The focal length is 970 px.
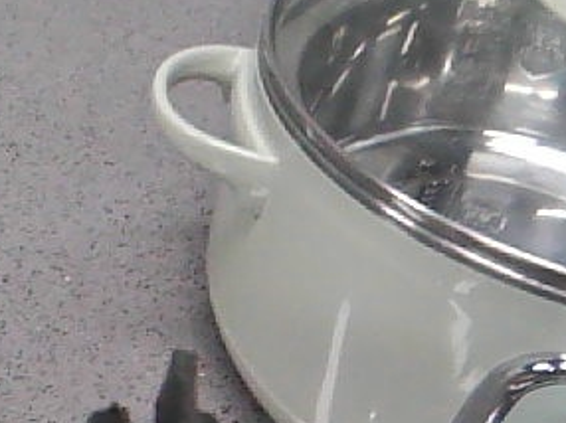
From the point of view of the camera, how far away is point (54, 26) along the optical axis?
1.955 ft

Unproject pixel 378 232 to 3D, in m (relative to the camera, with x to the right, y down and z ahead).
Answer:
(0.027, 0.006, 0.284)

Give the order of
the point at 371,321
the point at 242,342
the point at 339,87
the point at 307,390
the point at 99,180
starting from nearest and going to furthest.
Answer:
1. the point at 371,321
2. the point at 307,390
3. the point at 242,342
4. the point at 339,87
5. the point at 99,180

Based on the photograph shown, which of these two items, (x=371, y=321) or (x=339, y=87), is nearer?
(x=371, y=321)

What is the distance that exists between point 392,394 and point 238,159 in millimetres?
88

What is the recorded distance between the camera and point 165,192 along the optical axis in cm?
48.6

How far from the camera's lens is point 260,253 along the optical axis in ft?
1.092

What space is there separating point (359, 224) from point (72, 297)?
6.92 inches

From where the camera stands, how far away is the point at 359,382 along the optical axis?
0.311m

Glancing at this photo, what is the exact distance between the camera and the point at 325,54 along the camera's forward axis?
1.242 feet

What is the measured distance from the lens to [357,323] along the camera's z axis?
0.990ft

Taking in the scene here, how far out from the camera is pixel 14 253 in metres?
0.432

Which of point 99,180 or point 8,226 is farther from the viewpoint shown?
point 99,180

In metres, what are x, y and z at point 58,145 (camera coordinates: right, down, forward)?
(-0.118, -0.035, 0.502)

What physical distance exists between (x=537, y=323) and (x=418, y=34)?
18.9 centimetres

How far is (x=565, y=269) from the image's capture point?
266 mm

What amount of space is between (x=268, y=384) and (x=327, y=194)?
85 millimetres

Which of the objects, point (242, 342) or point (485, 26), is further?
point (485, 26)

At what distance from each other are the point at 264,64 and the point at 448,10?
5.21 inches

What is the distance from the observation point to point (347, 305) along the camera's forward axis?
0.302 metres

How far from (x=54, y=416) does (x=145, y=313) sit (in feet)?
0.226

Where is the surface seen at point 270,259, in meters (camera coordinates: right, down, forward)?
(-0.004, 0.016, 0.326)

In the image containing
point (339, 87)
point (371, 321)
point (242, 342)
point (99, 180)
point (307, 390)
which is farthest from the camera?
point (99, 180)
